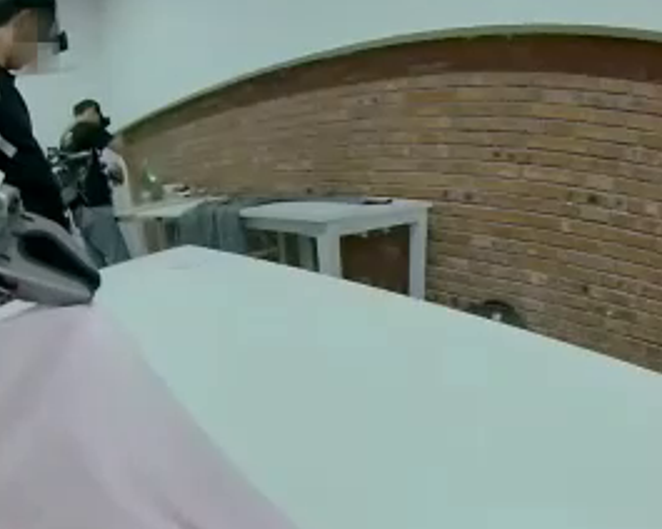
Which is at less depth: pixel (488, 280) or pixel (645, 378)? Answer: pixel (645, 378)
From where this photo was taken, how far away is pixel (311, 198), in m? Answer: 1.76
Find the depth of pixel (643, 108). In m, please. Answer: 1.01
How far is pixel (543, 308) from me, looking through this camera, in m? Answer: 1.36
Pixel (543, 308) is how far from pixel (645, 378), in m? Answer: 1.30
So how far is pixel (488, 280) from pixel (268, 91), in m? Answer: 1.61
